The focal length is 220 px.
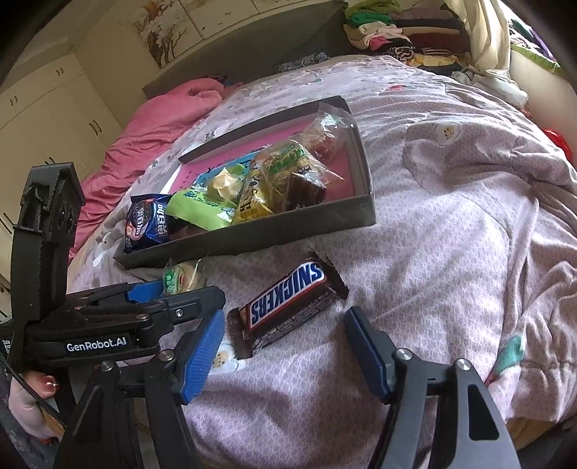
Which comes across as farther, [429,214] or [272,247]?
[272,247]

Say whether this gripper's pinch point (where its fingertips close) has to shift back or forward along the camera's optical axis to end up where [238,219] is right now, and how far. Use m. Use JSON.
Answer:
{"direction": "forward", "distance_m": 0.043}

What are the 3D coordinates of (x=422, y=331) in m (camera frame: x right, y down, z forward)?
(0.067, 0.039, 0.088)

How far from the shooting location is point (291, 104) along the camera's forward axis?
433mm

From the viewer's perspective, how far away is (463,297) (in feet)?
0.284

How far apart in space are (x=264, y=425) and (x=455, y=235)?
15.8 cm

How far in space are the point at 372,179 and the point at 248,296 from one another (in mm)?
140

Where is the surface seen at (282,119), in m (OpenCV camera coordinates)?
(-0.005, -0.195, 0.285)

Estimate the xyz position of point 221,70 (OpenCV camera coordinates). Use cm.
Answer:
(-58.9, -166.7, 146.0)

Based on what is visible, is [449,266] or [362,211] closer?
[449,266]

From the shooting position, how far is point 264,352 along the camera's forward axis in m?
0.125

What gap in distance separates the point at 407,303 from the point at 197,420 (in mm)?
141

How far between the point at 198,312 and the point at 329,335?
80 millimetres

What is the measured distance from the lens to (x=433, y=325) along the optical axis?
8.8 cm

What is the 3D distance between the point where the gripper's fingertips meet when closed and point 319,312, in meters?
0.019

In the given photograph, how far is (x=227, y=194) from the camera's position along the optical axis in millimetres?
195

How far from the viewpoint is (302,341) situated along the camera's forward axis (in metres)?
0.120

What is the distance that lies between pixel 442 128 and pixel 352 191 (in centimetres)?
11.8

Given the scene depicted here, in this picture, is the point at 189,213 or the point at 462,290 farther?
the point at 189,213

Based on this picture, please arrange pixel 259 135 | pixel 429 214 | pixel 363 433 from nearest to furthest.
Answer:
pixel 363 433, pixel 429 214, pixel 259 135

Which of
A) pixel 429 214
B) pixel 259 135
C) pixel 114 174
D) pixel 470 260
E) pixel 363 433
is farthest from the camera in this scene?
pixel 114 174

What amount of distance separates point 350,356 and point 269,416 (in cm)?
5.6

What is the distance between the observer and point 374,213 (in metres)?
0.127

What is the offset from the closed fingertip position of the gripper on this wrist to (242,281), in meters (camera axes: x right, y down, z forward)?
(-0.033, -0.015, 0.034)

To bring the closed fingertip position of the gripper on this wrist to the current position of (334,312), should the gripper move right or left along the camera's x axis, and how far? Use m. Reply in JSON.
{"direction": "right", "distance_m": 0.027}

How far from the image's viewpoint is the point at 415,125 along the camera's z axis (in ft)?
0.522

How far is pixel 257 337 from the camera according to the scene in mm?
127
